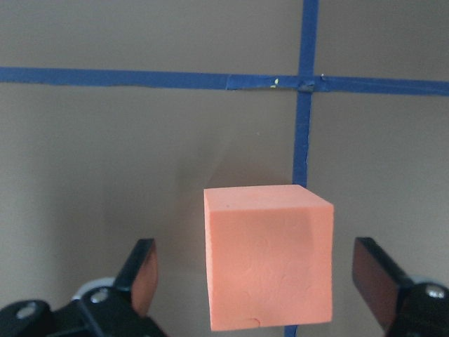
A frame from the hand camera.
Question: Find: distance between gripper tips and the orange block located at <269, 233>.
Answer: 1.0 centimeters

